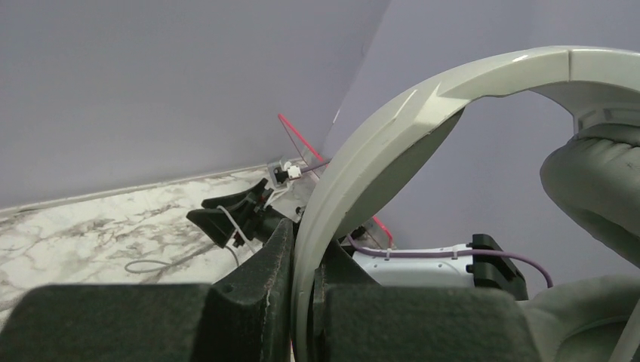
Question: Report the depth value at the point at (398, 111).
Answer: The estimated depth of the point at (398, 111) from the camera is 94 mm.

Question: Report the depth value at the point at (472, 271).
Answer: The estimated depth of the point at (472, 271) from the camera is 417 mm.

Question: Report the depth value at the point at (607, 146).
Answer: The estimated depth of the point at (607, 146) from the camera is 106 mm.

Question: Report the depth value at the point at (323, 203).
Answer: The estimated depth of the point at (323, 203) from the camera is 97 mm.

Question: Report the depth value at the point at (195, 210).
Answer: The estimated depth of the point at (195, 210) from the camera is 522 mm.

